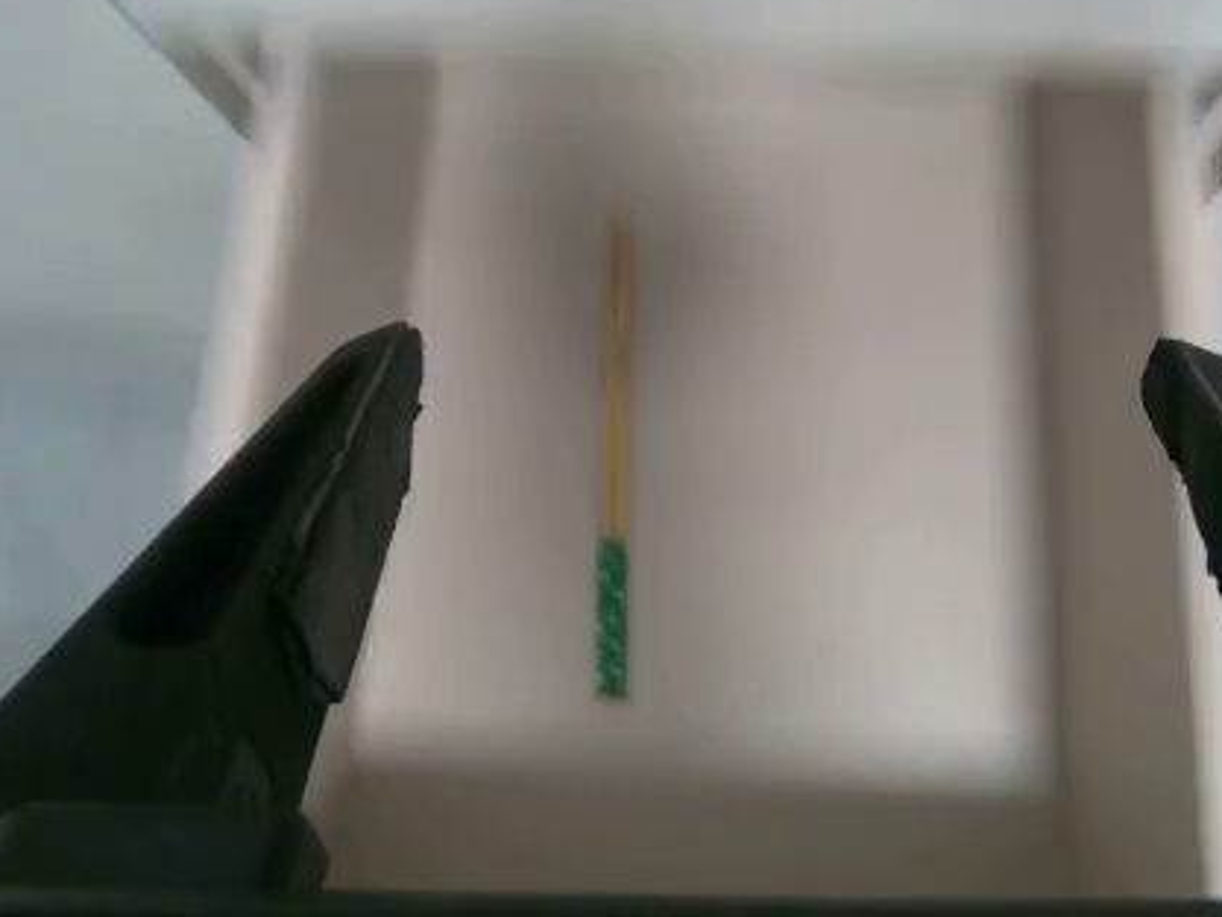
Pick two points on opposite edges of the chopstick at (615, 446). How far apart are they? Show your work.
Actual size ≈ 23.2 cm
Endpoints: (611, 698), (619, 224)
Size in the image = √((619 − 611)² + (698 − 224)²) = 474 px
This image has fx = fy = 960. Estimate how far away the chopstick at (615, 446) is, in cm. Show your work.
Distance from the camera = focal length × actual size / size in the image = 960 × 23.2 / 474 = 47.0 cm
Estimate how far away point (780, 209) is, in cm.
49.2
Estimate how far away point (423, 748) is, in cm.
43.7
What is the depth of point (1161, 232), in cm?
34.6
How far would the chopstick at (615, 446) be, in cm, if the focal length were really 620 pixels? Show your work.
Distance from the camera = focal length × actual size / size in the image = 620 × 23.2 / 474 = 30.3 cm
